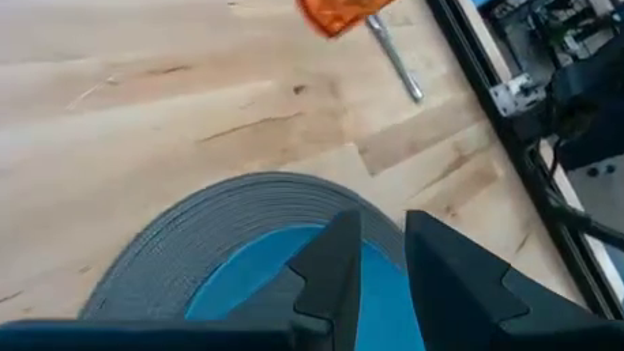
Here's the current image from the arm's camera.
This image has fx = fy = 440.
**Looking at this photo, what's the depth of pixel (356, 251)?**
8.3 cm.

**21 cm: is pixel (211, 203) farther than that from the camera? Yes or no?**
Yes.

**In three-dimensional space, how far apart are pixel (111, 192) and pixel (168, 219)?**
4.3 cm.

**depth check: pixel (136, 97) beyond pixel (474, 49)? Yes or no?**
No.

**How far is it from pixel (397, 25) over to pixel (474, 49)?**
17.5 cm.

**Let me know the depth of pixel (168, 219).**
33.4 cm.

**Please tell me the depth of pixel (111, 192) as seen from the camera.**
31.9 cm.

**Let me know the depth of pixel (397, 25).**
63.2 cm.

